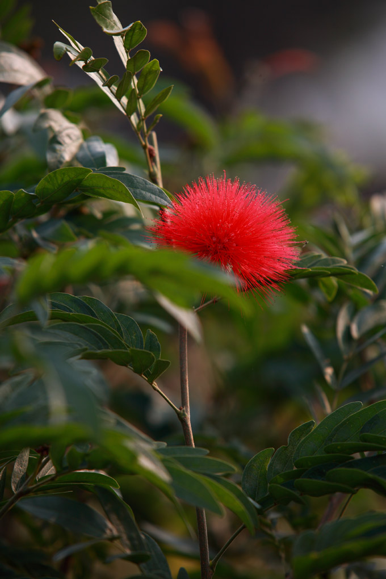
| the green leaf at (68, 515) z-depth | 265 millimetres. |
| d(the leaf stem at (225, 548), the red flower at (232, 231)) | 141 millimetres. |
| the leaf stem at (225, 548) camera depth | 272 millimetres. |
